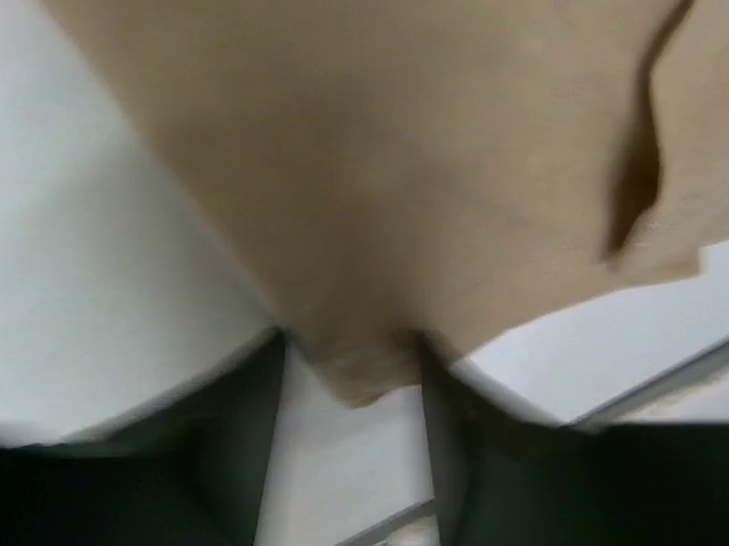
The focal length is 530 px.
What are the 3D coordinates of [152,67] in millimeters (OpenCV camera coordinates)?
(-37, -36, 93)

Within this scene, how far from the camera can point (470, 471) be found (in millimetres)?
76

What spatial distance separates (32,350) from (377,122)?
100mm

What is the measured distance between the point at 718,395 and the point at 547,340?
118mm

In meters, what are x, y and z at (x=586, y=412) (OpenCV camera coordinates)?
(0.096, 0.061, 0.226)

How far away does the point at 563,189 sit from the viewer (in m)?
0.137

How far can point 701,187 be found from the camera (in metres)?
0.144

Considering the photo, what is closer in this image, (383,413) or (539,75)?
(539,75)

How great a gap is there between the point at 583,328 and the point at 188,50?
5.89 inches

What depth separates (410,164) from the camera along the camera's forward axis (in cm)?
12.1

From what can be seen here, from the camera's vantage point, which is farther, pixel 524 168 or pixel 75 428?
pixel 75 428

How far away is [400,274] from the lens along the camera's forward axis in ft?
0.468

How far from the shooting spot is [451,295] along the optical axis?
153 mm

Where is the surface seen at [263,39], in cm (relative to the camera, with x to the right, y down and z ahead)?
(-1.8, -4.2, 9.5)

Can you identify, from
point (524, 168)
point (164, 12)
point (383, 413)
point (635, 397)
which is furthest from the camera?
point (635, 397)

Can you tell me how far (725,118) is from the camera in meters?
0.132

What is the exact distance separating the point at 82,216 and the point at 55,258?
1.3 cm

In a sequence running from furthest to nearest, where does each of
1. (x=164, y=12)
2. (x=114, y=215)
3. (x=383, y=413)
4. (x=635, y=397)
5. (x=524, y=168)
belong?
(x=635, y=397) > (x=383, y=413) > (x=524, y=168) > (x=114, y=215) > (x=164, y=12)

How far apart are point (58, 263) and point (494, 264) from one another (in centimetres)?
10.8

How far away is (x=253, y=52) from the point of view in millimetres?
96

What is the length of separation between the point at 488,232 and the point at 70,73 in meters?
0.100

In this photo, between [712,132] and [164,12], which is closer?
[164,12]

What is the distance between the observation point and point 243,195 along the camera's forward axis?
4.52 inches
